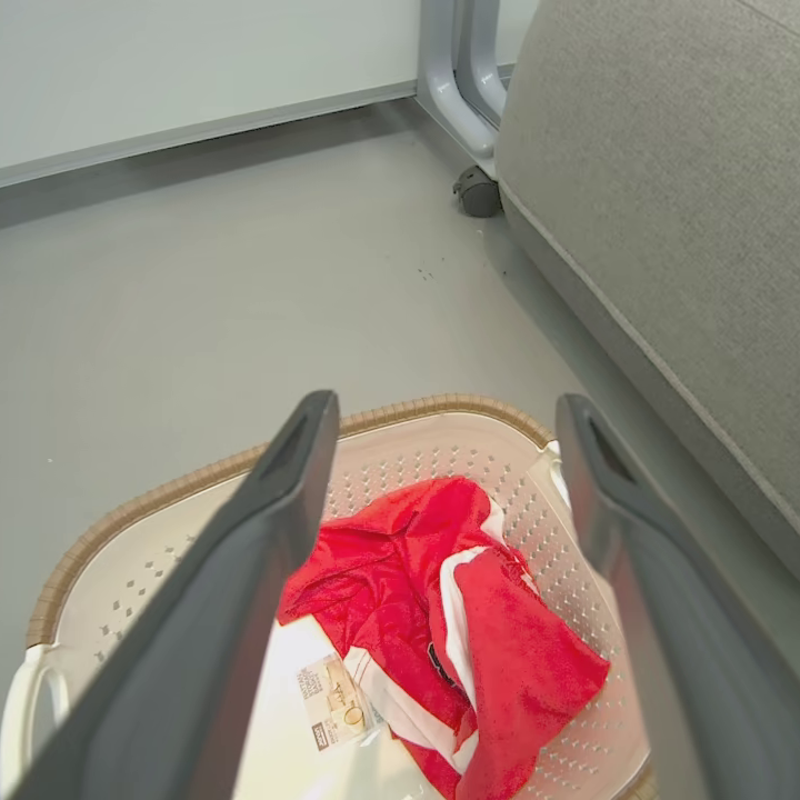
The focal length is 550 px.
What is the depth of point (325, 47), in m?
0.609
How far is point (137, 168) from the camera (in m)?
0.671
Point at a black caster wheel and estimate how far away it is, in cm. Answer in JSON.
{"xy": [477, 190], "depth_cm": 64.7}
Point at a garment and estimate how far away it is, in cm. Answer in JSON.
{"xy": [477, 673], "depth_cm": 30.4}
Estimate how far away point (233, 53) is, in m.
0.566
